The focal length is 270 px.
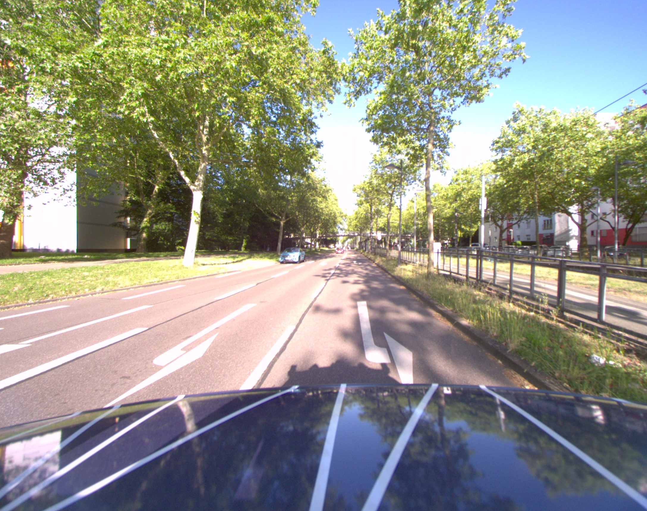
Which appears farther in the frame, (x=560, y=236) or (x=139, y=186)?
(x=560, y=236)

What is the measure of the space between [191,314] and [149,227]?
24.2 metres

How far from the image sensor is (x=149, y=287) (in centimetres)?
1185

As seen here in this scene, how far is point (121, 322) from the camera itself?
6848 millimetres

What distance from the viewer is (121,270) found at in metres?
14.1

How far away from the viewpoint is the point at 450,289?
7.66m

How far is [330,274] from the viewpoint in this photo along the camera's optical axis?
16002mm

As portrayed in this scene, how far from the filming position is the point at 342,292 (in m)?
9.60

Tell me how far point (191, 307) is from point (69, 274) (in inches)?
303

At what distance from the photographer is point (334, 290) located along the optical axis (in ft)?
33.8

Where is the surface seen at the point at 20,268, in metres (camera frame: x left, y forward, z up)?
(14.61, 14.40, -0.60)

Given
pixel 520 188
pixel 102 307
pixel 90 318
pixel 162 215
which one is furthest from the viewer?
pixel 162 215

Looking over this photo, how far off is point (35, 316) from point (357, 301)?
27.6 ft

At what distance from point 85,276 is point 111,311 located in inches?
226

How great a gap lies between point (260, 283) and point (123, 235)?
3396cm

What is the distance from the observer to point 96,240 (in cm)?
3338

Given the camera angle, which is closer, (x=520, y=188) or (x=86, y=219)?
(x=520, y=188)

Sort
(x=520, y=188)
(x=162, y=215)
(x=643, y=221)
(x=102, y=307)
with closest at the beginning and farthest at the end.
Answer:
(x=102, y=307), (x=520, y=188), (x=162, y=215), (x=643, y=221)

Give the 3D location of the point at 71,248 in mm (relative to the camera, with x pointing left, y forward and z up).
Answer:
(26570, 30921, 818)

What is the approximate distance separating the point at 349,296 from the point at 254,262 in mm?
17276

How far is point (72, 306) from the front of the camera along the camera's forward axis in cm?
877

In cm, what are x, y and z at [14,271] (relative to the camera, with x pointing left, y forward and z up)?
(1352, 1306, -68)

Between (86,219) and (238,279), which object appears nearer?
(238,279)
